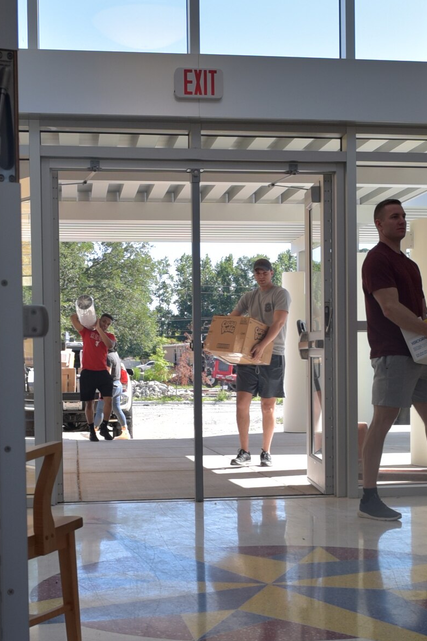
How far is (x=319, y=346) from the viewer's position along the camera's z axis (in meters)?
6.48

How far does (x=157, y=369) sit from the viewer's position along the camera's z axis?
511 inches

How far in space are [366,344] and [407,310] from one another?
1238 mm

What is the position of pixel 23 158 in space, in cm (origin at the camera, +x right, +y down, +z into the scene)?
(-118, -99, 633)

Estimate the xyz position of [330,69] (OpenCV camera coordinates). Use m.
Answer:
(0.72, -1.53, 6.20)

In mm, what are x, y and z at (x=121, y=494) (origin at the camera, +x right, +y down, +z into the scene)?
(-602, 1133, 6405)

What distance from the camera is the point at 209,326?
270 inches

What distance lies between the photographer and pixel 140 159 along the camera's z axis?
6.15 m

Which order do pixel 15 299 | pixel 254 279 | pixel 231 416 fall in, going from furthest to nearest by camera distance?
pixel 231 416, pixel 254 279, pixel 15 299

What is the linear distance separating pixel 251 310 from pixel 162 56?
193cm

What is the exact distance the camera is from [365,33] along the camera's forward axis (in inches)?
255

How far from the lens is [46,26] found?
620 centimetres

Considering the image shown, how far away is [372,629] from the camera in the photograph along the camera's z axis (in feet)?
10.1

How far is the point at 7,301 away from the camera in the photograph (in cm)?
161

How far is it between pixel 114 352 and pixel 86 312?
54cm

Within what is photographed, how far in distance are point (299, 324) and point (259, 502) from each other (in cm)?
147

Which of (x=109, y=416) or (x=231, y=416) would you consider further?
(x=231, y=416)

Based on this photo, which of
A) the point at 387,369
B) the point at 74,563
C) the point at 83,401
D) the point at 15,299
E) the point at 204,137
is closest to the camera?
the point at 15,299

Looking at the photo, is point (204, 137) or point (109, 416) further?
point (109, 416)

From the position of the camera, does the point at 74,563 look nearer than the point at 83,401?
Yes

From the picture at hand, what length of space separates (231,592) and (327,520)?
1.73 metres

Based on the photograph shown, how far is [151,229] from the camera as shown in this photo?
1298cm

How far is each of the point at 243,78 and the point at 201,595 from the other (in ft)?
11.7
